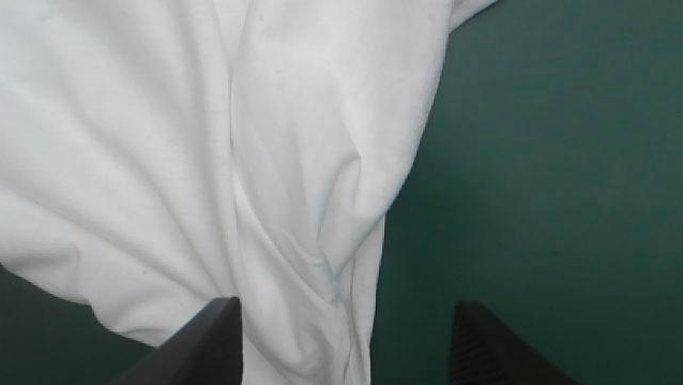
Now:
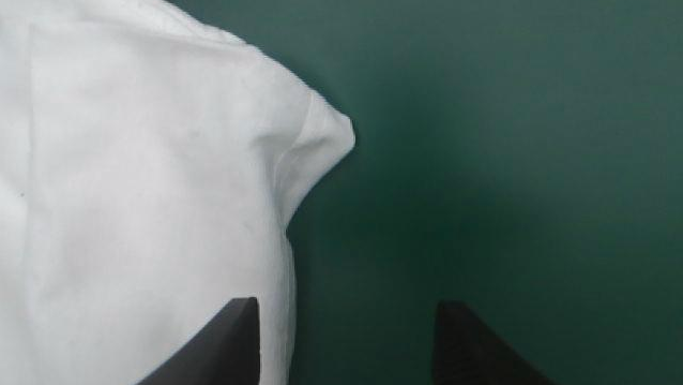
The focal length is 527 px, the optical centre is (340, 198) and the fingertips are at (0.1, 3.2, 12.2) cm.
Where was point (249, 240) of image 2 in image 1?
[428, 30]
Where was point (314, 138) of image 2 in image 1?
out of view
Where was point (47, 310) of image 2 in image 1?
[264, 43]
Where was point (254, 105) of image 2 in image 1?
out of view
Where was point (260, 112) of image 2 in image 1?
out of view
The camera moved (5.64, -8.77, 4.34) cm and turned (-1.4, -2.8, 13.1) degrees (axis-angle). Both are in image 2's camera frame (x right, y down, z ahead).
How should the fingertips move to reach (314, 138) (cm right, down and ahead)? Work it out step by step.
Same point in image 1: out of view, so can't triangulate
Depth by eye ≈ 16.7 cm
Right of the camera = (x − centre x) × depth / focal length = (314 − 340) × 16.7 / 527 = -0.8 cm
Down from the camera = (y − centre y) × depth / focal length = (138 − 198) × 16.7 / 527 = -1.9 cm
Offset = (right, down, depth) − fingertips = (-0.8, -1.9, 16.7) − (0.1, 3.2, 12.2) = (-0.9, -5.1, 4.5) cm
Would the fingertips close on that exact spot? no
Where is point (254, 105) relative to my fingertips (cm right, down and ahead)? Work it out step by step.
Same point in image 1: out of view, so can't triangulate
Depth by eye ≈ 15.7 cm
Right of the camera = (x − centre x) × depth / focal length = (254 − 340) × 15.7 / 527 = -2.6 cm
Down from the camera = (y − centre y) × depth / focal length = (105 − 198) × 15.7 / 527 = -2.8 cm
Offset = (right, down, depth) − fingertips = (-2.6, -2.8, 15.7) − (0.1, 3.2, 12.2) = (-2.7, -6.0, 3.5) cm
Would the fingertips close on that exact spot? no
